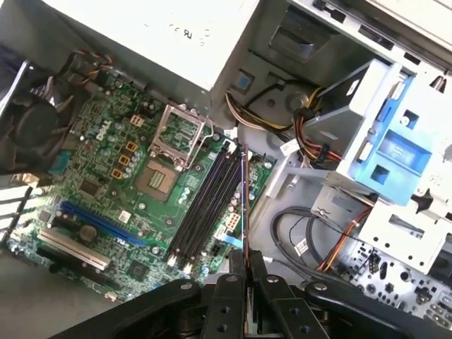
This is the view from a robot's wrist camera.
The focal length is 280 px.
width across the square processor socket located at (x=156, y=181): 1.6 inches
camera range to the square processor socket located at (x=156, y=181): 13.3 inches
